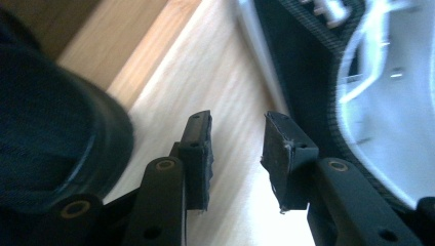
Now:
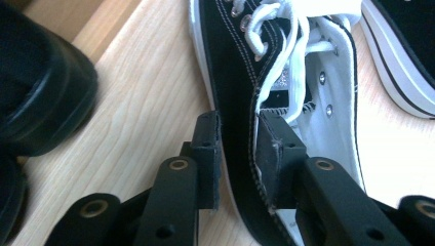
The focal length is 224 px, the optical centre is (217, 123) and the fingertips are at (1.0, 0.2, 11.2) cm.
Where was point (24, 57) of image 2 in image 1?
[69, 133]
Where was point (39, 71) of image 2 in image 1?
[82, 141]
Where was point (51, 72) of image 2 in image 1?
[94, 140]
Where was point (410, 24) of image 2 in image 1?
out of view
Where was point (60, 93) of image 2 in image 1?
[101, 160]
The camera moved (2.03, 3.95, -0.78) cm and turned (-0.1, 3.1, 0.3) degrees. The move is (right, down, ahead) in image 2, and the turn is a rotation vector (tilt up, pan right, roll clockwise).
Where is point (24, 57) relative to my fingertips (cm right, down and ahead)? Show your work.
Match in image 1: (69, 133)
Lens distortion: small
Corrected for the turn = (69, 133) rotated by (0.1, -3.1, -0.3) degrees = (51, 134)
Parallax in y = 134 − 57 = 77 px
Pixels from centre = 134 − 123 = 11 px
Depth = (focal length × move down − pixels from centre × move ahead) ÷ parallax = (224 × 3.95 − 11 × (-0.78)) ÷ 77 = (884.8 − (-8.58)) ÷ 77 = 893.38 ÷ 77 = 11.6 cm
Right of the camera ≈ -10.2 cm
Down from the camera ≈ -3.4 cm
From the fingertips = (right, down, depth) − fingertips = (-10.2, -3.4, 11.6) − (1.0, 0.2, 11.2) = (-11.2, -3.6, 0.4) cm
Between the fingers? no
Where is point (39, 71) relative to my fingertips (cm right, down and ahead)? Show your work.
Match in image 1: (82, 141)
Lens distortion: small
Corrected for the turn = (82, 141) rotated by (0.1, -3.1, -0.3) degrees = (65, 142)
Parallax in y = 142 − 71 = 71 px
Pixels from centre = 142 − 123 = 19 px
Depth = (focal length × move down − pixels from centre × move ahead) ÷ parallax = (224 × 3.95 − 19 × (-0.78)) ÷ 71 = (884.8 − (-14.82)) ÷ 71 = 899.62 ÷ 71 = 12.7 cm
Right of the camera = (x − centre x) × depth ÷ focal length = (39 − 217) × 12.7 ÷ 224 = -10.1 cm
Down from the camera = (y − centre y) × depth ÷ focal length = (71 − 123) × 12.7 ÷ 224 = -2.9 cm
From the fingertips = (right, down, depth) − fingertips = (-10.1, -2.9, 12.7) − (1.0, 0.2, 11.2) = (-11.1, -3.1, 1.5) cm
Between the fingers? no
